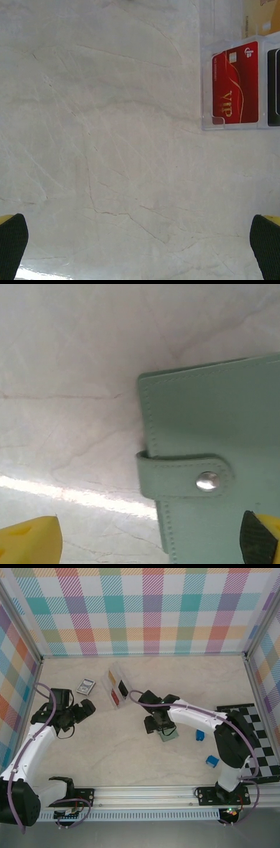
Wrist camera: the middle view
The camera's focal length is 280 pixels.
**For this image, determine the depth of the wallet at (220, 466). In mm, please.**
135 millimetres

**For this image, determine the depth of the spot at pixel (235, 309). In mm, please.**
138 millimetres

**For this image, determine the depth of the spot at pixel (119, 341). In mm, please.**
144 millimetres

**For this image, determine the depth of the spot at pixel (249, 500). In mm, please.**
141 millimetres

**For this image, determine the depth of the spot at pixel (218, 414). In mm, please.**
132 millimetres

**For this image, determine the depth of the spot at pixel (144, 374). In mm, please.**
147 millimetres

